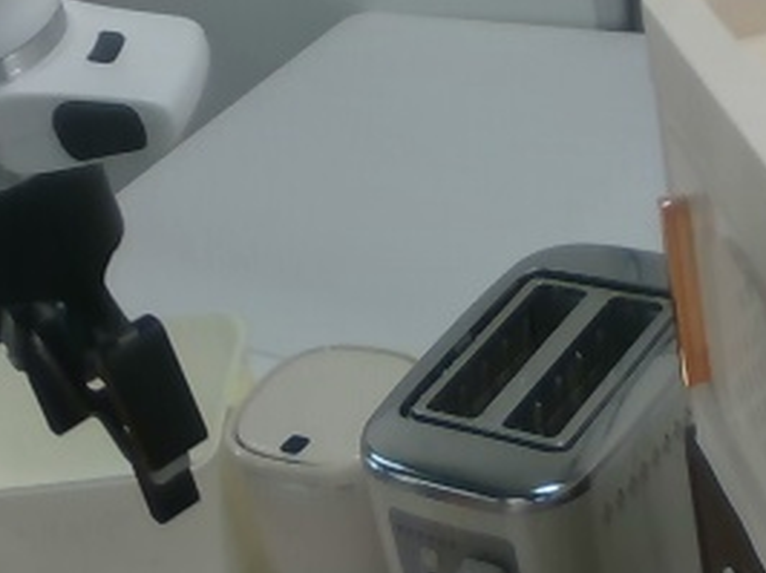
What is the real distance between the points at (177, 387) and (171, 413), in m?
0.031
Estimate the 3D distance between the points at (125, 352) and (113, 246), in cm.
4.8
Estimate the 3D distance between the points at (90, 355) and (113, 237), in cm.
4.7
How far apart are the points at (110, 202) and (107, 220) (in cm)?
0.9
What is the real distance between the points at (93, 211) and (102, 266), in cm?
2.2
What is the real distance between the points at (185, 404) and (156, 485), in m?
0.050
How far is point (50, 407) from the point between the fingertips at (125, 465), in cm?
4.7
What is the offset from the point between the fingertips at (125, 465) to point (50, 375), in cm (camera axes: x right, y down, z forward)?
-3.5, -3.9, 1.3
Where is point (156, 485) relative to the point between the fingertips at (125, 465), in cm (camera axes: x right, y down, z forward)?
1.8, 0.4, -5.4
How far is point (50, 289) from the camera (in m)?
0.663
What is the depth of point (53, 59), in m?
0.618
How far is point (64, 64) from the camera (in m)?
0.616
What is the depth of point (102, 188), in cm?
67.0
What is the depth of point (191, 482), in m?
0.713
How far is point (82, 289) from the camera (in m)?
0.669
